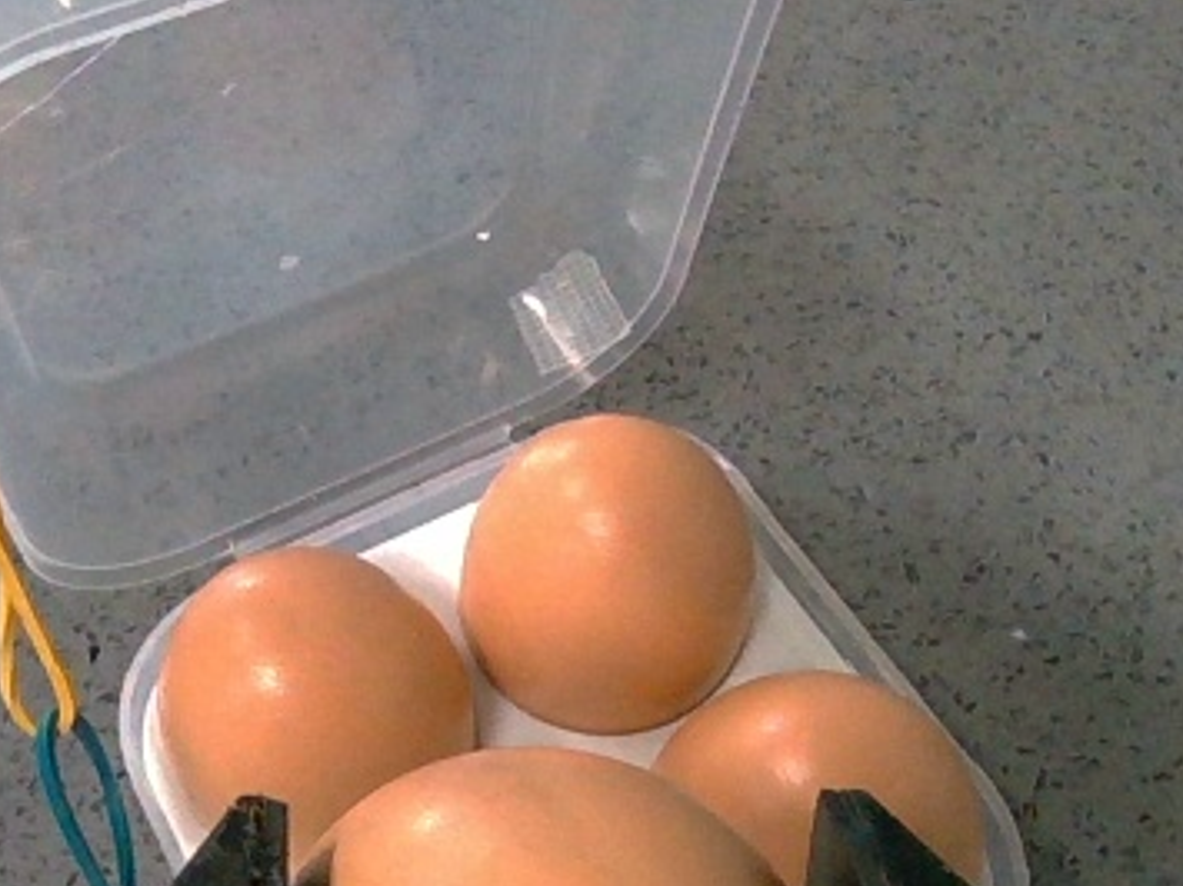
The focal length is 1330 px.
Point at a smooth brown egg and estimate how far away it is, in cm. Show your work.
Location: (604, 561)
Opposite edges: (464, 558), (752, 590)
Size in the image = sqrt((752 - 464)^2 + (590 - 558)^2) = 290 px
Physical size: about 4.0 cm
Depth = focal length * physical size / size in the image = 1330 * 4.0 / 290 = 18.3 cm
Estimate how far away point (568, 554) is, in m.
0.177
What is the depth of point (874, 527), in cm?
24.5
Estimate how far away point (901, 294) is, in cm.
27.7
